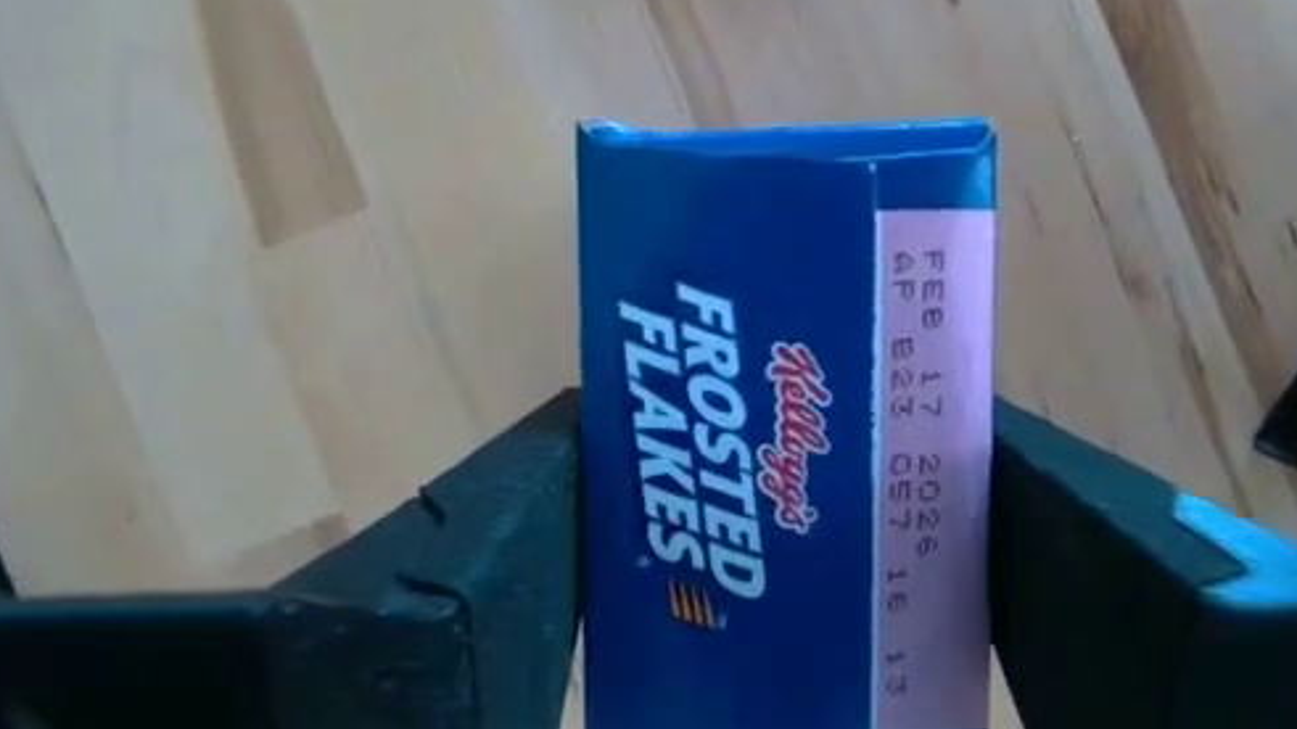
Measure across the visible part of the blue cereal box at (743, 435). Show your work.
True span ≈ 4.0 cm
Edges: (582, 435), (989, 435)
Apparent span = 989 − 582 = 407 px
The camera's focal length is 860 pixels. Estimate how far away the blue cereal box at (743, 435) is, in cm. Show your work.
Distance = focal length × true span ÷ apparent span = 860 × 4.0 ÷ 407 = 8.5 cm
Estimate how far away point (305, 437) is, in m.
0.220
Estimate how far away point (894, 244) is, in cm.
7.9
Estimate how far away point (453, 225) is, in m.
0.215
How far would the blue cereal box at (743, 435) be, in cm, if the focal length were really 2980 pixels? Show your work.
Distance = focal length × true span ÷ apparent span = 2980 × 4.0 ÷ 407 = 29.3 cm
